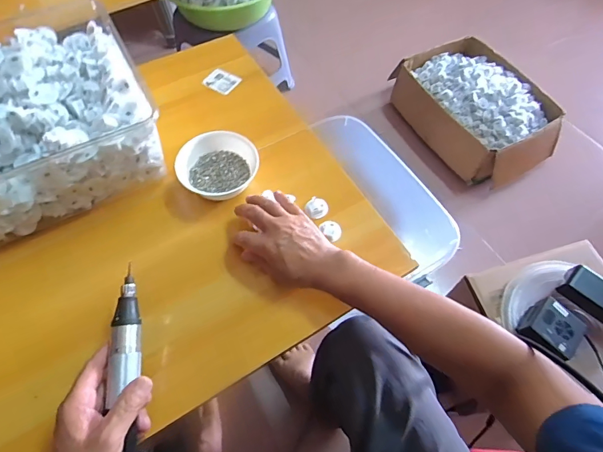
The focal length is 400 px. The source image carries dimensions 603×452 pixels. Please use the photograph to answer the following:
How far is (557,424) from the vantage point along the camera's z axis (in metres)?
0.303

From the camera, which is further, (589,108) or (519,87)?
(589,108)

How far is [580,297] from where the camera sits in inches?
25.99

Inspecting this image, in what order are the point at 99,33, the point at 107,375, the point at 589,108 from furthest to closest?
the point at 589,108
the point at 99,33
the point at 107,375

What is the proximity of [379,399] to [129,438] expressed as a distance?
27.3cm

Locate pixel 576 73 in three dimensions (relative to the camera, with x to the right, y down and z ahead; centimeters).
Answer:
(126.8, -70.3, 174.8)

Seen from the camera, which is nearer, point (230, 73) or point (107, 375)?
point (107, 375)

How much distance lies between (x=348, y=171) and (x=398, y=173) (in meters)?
0.139

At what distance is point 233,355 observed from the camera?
54.9 cm

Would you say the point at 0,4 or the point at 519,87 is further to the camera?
the point at 519,87

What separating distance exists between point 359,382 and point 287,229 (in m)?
0.207

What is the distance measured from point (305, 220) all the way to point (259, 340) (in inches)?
6.92

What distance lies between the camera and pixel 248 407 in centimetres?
87.0

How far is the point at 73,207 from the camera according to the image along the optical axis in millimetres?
557

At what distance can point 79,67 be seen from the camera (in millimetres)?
572

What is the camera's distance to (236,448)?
0.831m

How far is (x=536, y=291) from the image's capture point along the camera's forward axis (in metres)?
0.693

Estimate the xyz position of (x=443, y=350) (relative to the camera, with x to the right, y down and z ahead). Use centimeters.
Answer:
(14.9, 12.9, 41.7)

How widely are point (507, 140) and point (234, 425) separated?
0.983 meters

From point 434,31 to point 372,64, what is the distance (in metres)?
0.505

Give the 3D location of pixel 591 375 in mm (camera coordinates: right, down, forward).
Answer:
(473, 243, 640)

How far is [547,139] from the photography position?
1059 millimetres

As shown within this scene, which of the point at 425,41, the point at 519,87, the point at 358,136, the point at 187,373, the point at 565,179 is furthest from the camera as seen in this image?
the point at 425,41
